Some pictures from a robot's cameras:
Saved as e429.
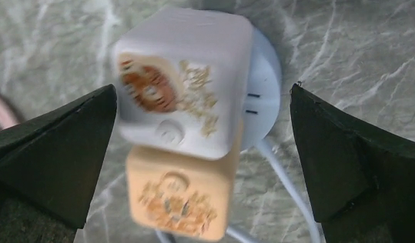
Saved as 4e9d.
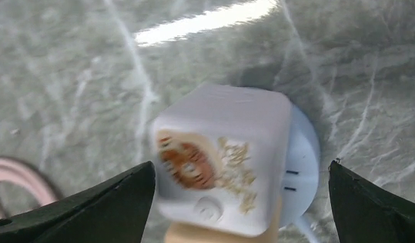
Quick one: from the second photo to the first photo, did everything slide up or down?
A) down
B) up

B)

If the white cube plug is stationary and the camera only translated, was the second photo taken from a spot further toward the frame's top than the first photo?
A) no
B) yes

B)

